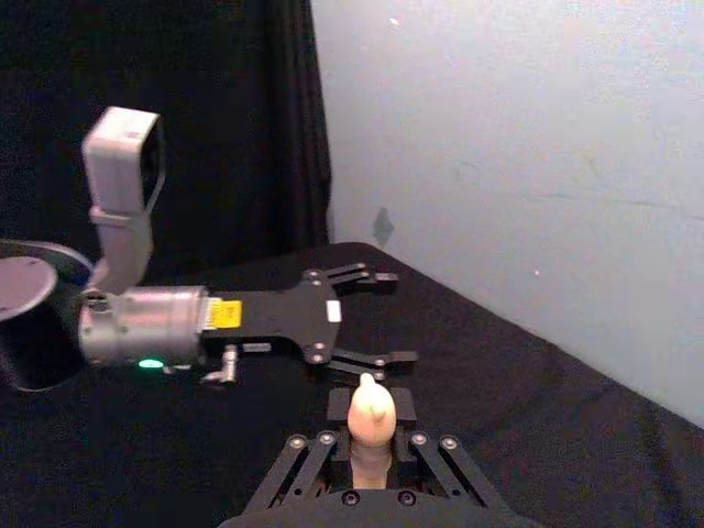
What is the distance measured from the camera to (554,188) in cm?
45.0

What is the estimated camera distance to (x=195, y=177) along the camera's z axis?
2.746 feet

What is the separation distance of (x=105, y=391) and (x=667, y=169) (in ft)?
1.844

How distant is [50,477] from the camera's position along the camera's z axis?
34.2 centimetres

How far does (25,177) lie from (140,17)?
1.080ft

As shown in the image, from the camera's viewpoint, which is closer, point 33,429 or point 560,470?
point 560,470

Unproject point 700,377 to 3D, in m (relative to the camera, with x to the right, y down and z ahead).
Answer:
(0.299, 0.097, 0.366)

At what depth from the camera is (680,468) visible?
32.7 centimetres

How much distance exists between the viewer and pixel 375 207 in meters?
0.790

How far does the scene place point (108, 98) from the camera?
73.3 cm

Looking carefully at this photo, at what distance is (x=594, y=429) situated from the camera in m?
0.368

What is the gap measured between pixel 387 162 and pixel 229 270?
33.1 cm

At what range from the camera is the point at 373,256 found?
0.770 metres

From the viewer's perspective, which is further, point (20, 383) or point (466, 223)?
point (466, 223)

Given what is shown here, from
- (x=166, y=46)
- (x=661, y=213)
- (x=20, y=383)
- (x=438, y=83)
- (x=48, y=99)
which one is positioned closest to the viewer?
(x=20, y=383)

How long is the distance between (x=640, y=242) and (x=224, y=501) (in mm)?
410

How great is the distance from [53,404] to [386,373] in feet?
1.155

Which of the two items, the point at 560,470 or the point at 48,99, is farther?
the point at 48,99

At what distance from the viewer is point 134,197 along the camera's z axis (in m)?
0.212

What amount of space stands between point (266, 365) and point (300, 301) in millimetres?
197

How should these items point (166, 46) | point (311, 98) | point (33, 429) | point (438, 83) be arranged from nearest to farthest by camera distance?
1. point (33, 429)
2. point (438, 83)
3. point (166, 46)
4. point (311, 98)

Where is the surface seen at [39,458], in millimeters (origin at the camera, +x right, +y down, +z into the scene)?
(-261, 163, 361)

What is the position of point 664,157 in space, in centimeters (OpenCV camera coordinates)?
(25.9, -8.8, 35.3)
